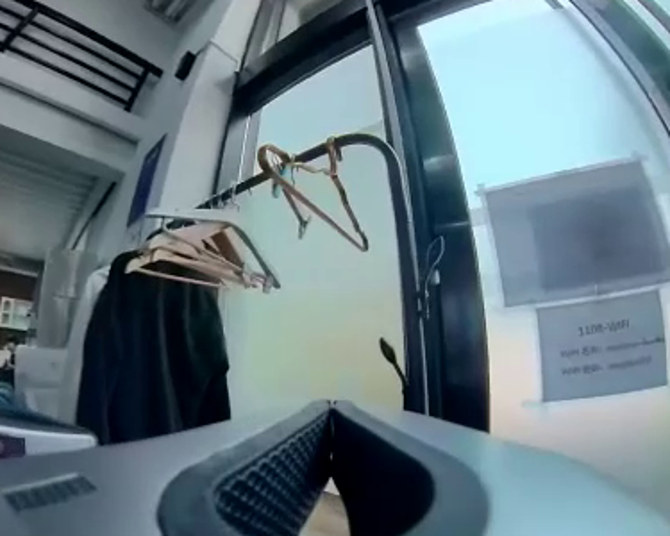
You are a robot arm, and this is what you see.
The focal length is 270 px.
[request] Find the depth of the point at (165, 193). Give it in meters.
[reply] The depth is 1.023 m.
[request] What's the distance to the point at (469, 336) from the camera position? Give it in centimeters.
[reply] Somewhere near 57.6 cm.
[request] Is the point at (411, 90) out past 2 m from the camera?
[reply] No.
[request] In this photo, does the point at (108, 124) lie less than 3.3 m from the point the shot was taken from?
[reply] Yes.
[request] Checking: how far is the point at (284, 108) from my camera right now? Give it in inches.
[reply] Depth: 51.3 in.
